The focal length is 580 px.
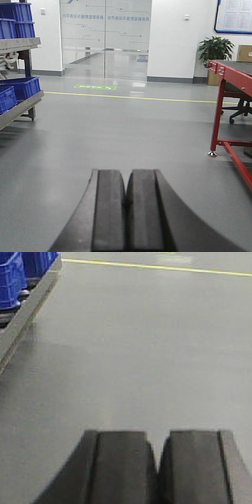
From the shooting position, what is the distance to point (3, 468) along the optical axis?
1.77 metres

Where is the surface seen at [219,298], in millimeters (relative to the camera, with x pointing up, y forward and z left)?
(487, 3473, -578)

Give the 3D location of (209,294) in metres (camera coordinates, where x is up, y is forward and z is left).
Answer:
(0.515, 3.513, -0.519)

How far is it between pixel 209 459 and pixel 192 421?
1.99 metres

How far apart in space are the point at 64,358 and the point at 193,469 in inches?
96.16

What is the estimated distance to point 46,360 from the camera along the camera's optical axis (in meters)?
2.49

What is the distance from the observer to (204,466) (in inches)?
4.11

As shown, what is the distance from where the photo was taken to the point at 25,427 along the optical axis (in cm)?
198.8

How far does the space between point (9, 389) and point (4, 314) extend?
1.167 ft

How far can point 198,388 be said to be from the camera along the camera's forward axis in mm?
2317

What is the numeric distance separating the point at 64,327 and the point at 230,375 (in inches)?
34.98

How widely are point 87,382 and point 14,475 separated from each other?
0.65 meters

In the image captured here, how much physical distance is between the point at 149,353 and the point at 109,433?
250.6cm

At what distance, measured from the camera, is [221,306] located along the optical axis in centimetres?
332.5

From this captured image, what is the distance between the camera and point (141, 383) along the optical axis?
7.660 feet

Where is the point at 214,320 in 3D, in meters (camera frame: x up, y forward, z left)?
(0.309, 3.075, -0.478)

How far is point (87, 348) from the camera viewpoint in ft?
8.65

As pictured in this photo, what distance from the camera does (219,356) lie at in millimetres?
2635
